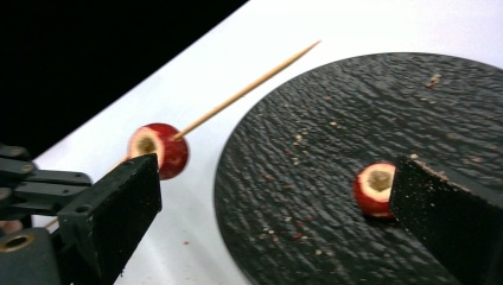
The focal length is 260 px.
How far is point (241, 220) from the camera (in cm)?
17.4
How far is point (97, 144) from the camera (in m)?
0.375
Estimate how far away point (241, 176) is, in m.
0.201
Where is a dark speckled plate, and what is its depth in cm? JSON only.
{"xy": [357, 113], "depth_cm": 20.3}
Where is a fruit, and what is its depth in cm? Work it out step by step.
Location: (373, 183)
Opposite edges: (373, 216), (374, 164)
Apparent size = sqrt((374 - 373)**2 + (216 - 164)**2) = 52 px
Actual size ~ 2.9 cm
Depth = focal length * actual size / apparent size = 260 * 2.9 / 52 = 14.5 cm
